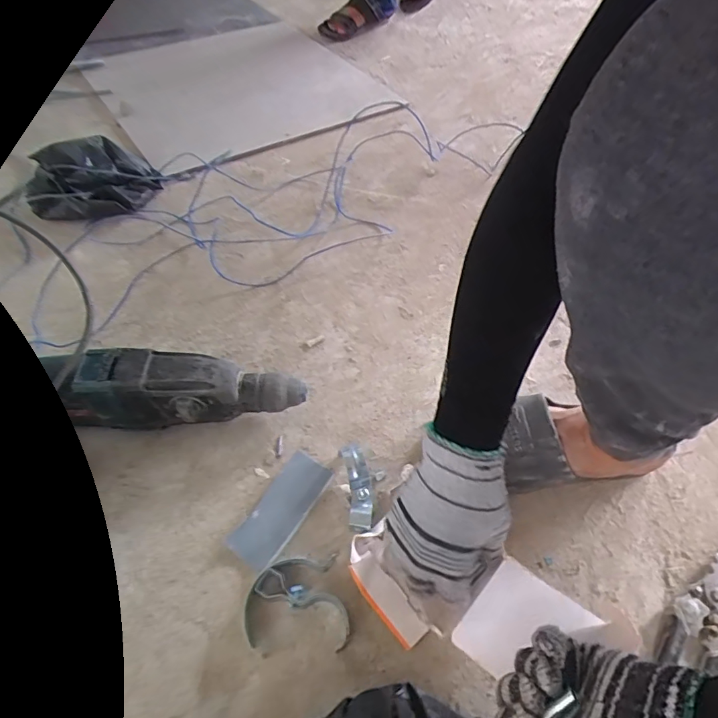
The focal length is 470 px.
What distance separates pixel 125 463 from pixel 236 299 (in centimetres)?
28.4

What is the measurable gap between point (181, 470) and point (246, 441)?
0.265 feet

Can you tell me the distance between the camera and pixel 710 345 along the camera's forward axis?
230 millimetres

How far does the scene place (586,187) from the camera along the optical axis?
20.5cm

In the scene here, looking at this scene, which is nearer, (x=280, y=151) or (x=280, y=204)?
(x=280, y=204)

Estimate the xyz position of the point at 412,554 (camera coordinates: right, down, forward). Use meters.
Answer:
(0.048, 0.178, 0.425)

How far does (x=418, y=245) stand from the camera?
2.626 feet

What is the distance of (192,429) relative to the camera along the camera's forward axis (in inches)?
22.80

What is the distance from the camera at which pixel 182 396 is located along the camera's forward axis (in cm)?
52.3

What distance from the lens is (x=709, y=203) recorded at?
170 millimetres

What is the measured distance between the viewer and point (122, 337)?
68.5 cm

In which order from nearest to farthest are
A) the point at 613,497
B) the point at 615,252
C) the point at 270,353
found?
the point at 615,252, the point at 613,497, the point at 270,353

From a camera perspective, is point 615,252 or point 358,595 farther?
point 358,595

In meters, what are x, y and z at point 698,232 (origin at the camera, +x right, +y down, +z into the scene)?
(0.131, -0.049, 0.180)

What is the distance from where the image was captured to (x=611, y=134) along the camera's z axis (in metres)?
0.185

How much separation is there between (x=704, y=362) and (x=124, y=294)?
75.9cm

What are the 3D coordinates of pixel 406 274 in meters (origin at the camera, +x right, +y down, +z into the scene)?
(0.077, -0.138, 0.763)

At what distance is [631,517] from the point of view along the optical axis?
533mm

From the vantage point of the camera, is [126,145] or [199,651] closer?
[199,651]

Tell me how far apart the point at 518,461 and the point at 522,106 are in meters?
0.935

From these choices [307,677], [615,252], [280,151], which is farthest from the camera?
[280,151]

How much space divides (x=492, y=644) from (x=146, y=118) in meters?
1.298

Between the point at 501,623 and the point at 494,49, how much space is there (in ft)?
4.748
